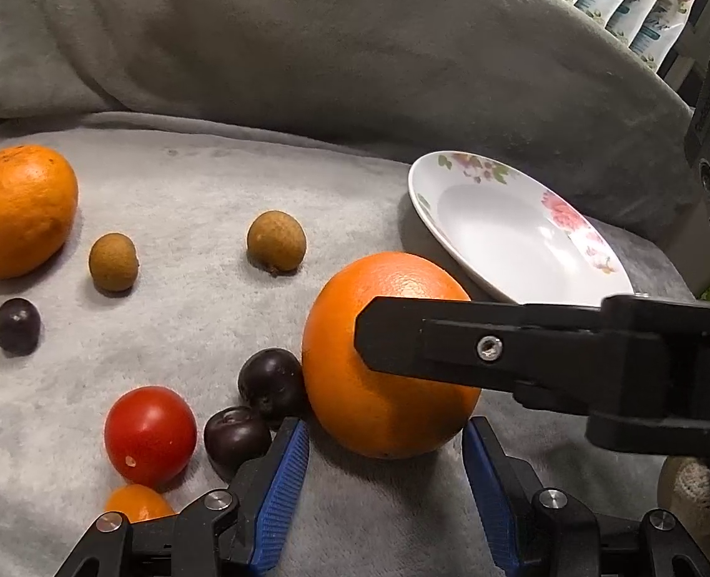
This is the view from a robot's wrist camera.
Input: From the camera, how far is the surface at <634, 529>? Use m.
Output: 0.055m
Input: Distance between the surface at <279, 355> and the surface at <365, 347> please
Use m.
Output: 0.047m
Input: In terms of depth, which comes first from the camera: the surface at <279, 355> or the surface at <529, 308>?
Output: the surface at <529, 308>
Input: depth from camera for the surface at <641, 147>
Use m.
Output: 0.314m
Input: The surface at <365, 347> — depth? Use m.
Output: 0.094m
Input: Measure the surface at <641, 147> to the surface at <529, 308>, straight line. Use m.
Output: 0.406m
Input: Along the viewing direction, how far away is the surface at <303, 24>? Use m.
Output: 0.213m
